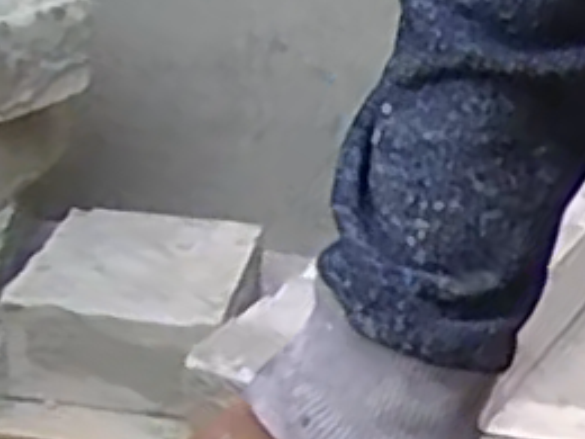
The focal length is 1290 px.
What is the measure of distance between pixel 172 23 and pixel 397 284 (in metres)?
0.97

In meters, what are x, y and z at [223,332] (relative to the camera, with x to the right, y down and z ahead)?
(-0.056, 0.092, 1.058)

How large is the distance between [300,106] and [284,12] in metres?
0.10

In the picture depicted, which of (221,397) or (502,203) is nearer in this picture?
(502,203)

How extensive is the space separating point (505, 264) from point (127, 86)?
0.95m

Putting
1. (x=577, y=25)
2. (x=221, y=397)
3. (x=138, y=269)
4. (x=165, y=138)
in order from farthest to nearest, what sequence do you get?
1. (x=165, y=138)
2. (x=138, y=269)
3. (x=221, y=397)
4. (x=577, y=25)

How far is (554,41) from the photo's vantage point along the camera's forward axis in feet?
1.19

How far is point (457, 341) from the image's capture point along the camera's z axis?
378 millimetres

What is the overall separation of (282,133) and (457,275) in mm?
1001

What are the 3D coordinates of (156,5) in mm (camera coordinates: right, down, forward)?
(-135, -213, 1288)

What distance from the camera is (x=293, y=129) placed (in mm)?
1381

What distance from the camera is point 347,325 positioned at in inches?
15.36

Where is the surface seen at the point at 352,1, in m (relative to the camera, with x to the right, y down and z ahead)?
(0.064, -0.235, 1.382)

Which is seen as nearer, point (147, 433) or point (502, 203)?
point (502, 203)

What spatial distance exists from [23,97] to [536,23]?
88.2cm

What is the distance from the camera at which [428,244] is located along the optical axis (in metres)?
0.38

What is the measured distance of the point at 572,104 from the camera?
379 mm

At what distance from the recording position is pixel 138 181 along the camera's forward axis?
1323 millimetres

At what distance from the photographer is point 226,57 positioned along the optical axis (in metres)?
1.35

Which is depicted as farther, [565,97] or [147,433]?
[147,433]

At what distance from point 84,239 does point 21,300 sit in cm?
12.5

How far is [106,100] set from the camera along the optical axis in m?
1.28

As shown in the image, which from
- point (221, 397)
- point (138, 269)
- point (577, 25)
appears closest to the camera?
point (577, 25)
